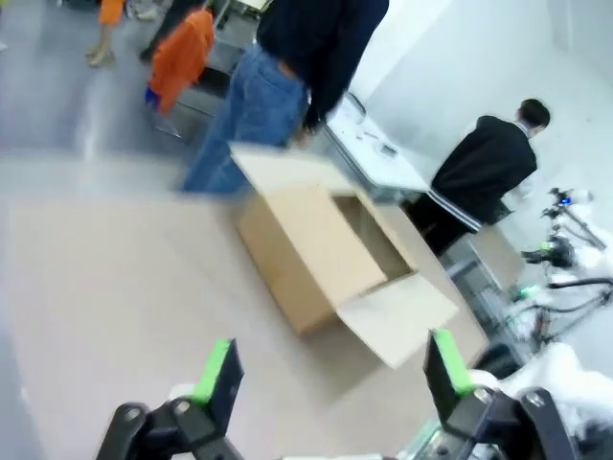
**Question:** How far off is the spot at column 233, row 298 from the beige counter at column 97, row 288? Measure in cm.
**Answer:** 21.4 centimetres

**Question:** Estimate the camera's range to the beige counter at column 97, row 288. Measure in cm.
**Answer:** 39.9 centimetres

**Question:** The spot at column 351, row 267 and the spot at column 80, row 300: which is further from the camera?
**Answer:** the spot at column 351, row 267

**Question:** The spot at column 358, row 149 and the spot at column 147, row 92: distance? Measure in cm.
**Answer:** 132.9 centimetres

**Question:** What is the depth value of the spot at column 147, row 92? Measure in cm.
**Answer:** 179.6 centimetres

**Question:** Let me know the depth of the spot at column 282, row 84. Measure in cm.
**Answer:** 105.9 centimetres

**Question:** What is the depth separation between the spot at column 255, row 426 and the spot at column 233, row 298, the farther of the two? Measure in cm.
**Answer:** 12.2 centimetres

